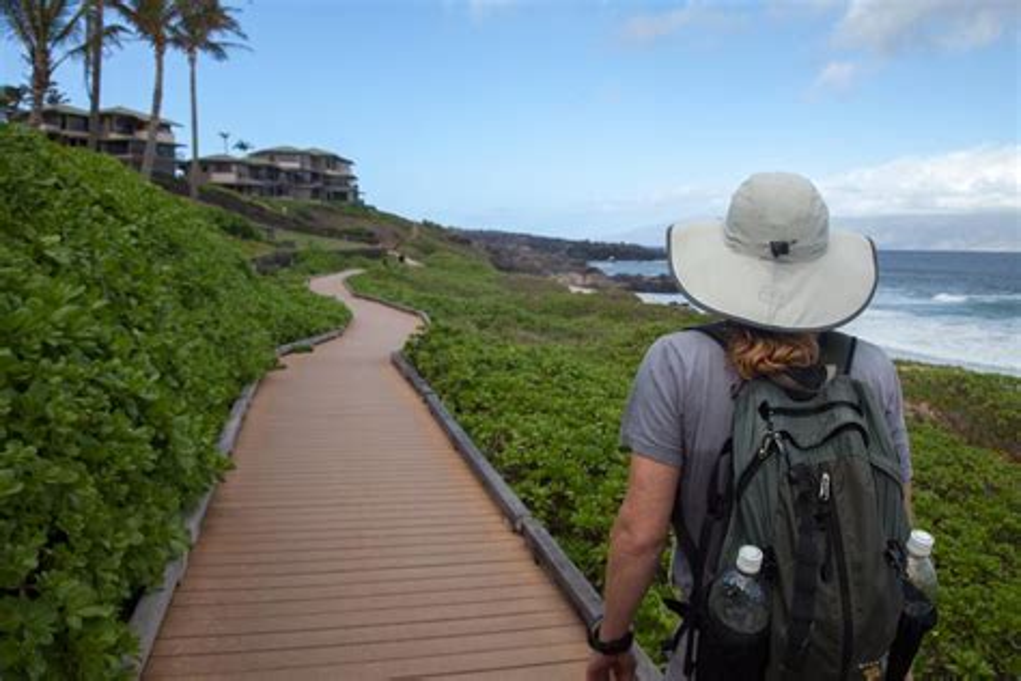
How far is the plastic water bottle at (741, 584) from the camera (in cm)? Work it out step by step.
Edge pixels: (742, 545), (749, 635)
True size ≈ 18.6 cm
Size in the image = √((749 - 742)² + (635 - 545)²) = 90 px
Focal length ≈ 840 px
Distance = focal length × true size / size in the image = 840 × 18.6 / 90 = 173.6 cm
